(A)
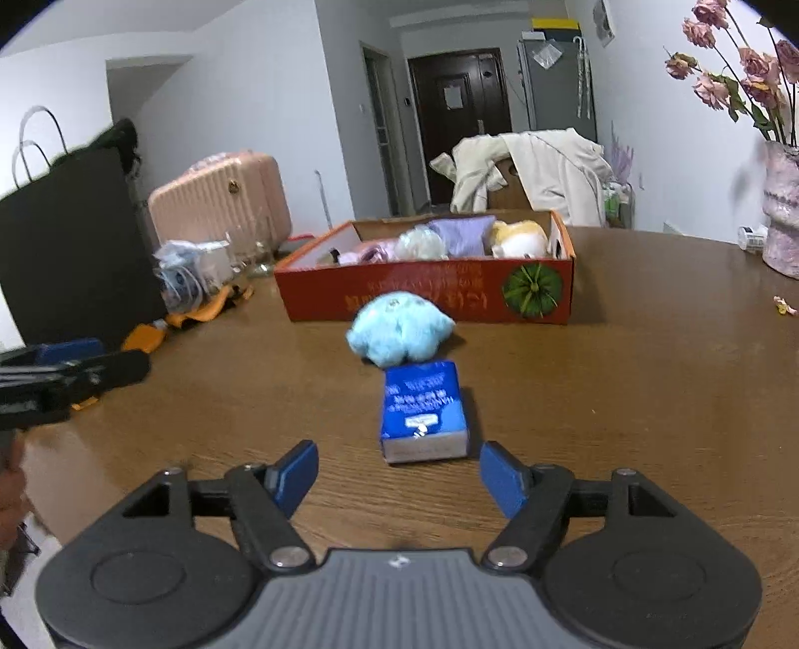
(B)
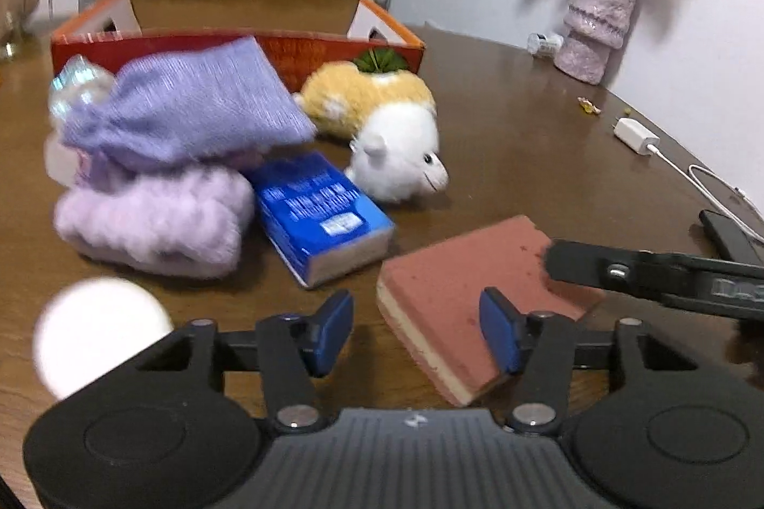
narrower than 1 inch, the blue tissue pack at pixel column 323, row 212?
no
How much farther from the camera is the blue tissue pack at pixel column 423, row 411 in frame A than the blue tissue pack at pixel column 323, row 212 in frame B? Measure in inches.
1.4
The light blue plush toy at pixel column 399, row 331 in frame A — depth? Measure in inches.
12.8
